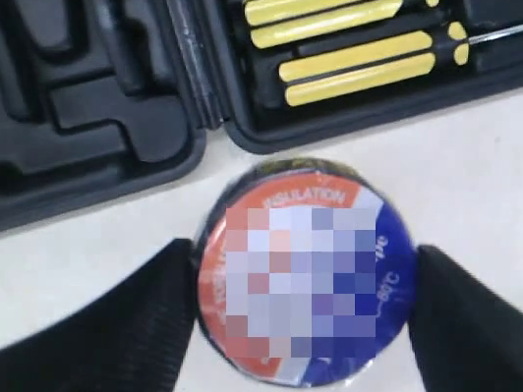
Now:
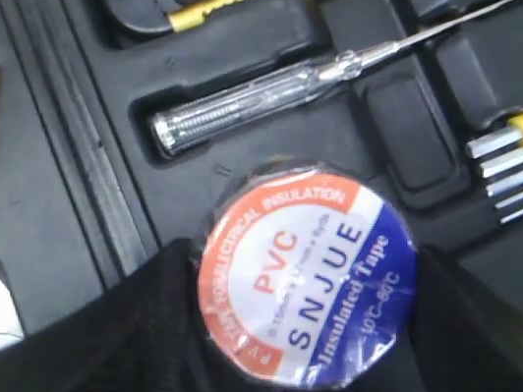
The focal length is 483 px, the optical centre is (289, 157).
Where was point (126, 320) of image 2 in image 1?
on the gripper
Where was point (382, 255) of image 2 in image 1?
moved
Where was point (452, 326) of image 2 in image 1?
on the gripper
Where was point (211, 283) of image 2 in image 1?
moved
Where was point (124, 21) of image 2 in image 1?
out of view
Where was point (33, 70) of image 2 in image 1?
out of view
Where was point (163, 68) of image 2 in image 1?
out of view
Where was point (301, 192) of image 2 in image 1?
moved
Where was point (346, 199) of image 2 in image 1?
moved
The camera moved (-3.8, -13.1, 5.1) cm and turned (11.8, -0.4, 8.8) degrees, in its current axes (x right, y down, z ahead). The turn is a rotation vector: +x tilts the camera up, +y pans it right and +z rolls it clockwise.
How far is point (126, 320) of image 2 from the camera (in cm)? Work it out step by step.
Same point in image 1: it moves with the camera, so can't triangulate
Depth ≈ 7.8 cm
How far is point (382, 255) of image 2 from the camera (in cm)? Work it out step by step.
Same point in image 1: it moved, so can't triangulate
Depth ≈ 11.0 cm
